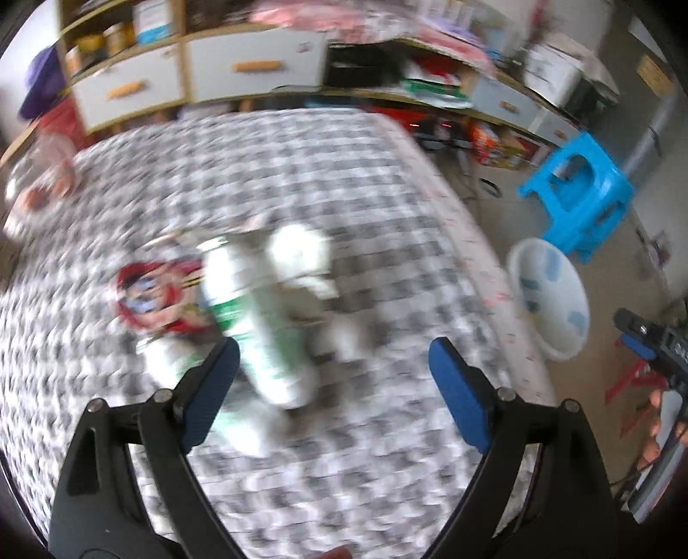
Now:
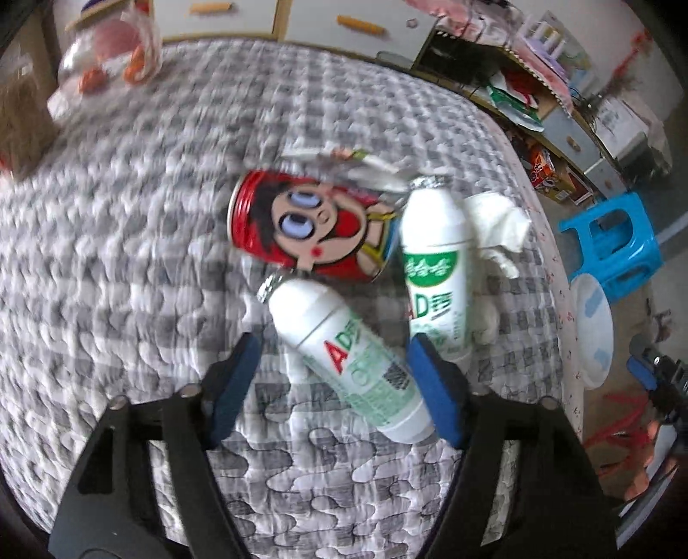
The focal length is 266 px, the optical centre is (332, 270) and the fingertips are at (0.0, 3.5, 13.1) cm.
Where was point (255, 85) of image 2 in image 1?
[143, 177]
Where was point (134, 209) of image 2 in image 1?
[76, 307]
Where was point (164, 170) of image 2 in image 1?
[88, 273]
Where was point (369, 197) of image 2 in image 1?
[194, 265]
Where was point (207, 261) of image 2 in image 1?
[119, 336]
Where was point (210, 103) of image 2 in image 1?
[113, 205]
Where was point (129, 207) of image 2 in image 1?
[73, 306]
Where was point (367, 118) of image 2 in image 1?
[233, 175]
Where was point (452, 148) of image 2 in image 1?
[321, 171]
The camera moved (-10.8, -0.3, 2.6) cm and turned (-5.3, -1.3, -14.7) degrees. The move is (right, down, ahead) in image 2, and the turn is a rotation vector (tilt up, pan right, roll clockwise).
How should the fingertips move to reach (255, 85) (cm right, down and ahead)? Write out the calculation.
Same point in image 1: (143, 177)
Lens distortion: too large to triangulate
Depth ≈ 21.4 cm
Right of the camera ≈ -7.9 cm
Down from the camera ≈ -19.0 cm
From the fingertips = (right, down, depth) - fingertips = (-7.9, -19.0, 21.4) - (0.0, 3.5, 13.1) = (-7.9, -22.5, 8.3) cm
Between the fingers? no
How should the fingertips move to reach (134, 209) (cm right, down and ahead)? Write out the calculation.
Same point in image 1: (76, 307)
Lens distortion: too large to triangulate
Depth ≈ 14.2 cm
Right of the camera ≈ -13.7 cm
Down from the camera ≈ -4.2 cm
From the fingertips = (right, down, depth) - fingertips = (-13.7, -4.2, 14.2) - (0.0, 3.5, 13.1) = (-13.7, -7.7, 1.1) cm
Between the fingers? no
